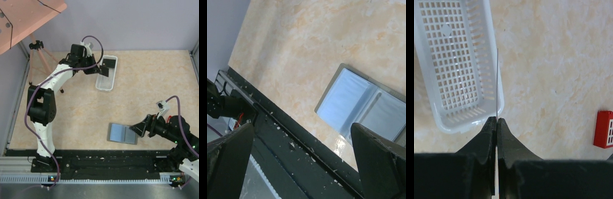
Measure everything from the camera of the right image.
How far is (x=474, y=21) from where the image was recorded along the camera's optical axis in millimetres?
264

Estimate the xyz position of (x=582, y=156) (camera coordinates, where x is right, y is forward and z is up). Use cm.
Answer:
(18.6, 50.7, -15.5)

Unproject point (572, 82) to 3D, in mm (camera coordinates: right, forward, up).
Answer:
(138, 442, 41)

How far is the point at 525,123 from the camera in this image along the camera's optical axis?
1.194ft

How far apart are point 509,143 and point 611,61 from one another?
550mm

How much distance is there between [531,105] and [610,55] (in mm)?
322

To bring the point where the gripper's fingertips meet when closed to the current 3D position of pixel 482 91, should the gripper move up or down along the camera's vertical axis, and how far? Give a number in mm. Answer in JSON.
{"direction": "up", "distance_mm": 32}

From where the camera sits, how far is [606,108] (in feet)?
1.827

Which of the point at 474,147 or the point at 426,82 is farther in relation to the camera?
the point at 426,82

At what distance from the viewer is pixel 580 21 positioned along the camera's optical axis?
1.426 feet

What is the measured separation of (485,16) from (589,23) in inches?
12.62

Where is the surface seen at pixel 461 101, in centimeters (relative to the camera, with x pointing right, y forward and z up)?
(-8.1, 27.0, -0.3)

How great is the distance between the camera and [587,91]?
0.484 meters

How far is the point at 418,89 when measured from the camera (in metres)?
0.234

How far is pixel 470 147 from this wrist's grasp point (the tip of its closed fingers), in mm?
66

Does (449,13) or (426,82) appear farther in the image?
(449,13)

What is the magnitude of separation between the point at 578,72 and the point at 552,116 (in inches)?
5.26

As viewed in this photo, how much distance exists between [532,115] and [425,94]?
8.40 inches

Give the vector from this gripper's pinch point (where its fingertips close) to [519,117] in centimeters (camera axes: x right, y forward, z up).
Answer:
(2.6, 20.4, -1.5)

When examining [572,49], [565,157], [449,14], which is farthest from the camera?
[565,157]

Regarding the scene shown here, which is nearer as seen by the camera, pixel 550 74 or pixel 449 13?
pixel 449 13

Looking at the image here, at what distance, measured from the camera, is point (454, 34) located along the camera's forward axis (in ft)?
0.838

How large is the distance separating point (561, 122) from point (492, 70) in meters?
0.241

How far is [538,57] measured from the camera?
366 millimetres

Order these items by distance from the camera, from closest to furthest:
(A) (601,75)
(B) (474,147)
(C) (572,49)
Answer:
(B) (474,147)
(C) (572,49)
(A) (601,75)

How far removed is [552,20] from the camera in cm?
37.8

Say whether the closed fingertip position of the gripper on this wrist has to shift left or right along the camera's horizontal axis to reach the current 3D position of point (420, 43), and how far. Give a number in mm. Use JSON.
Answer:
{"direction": "left", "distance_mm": 94}
